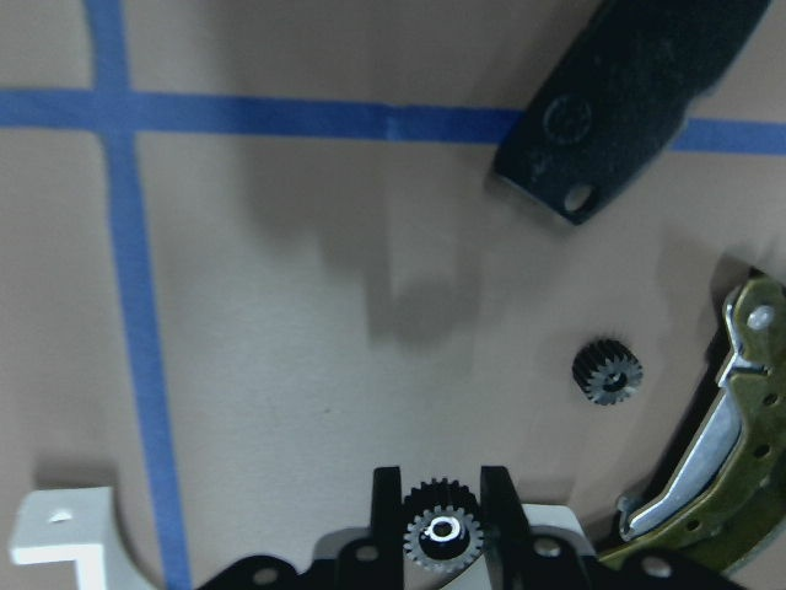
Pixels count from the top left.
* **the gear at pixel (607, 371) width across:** 22 mm
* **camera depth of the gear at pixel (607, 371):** 196 mm
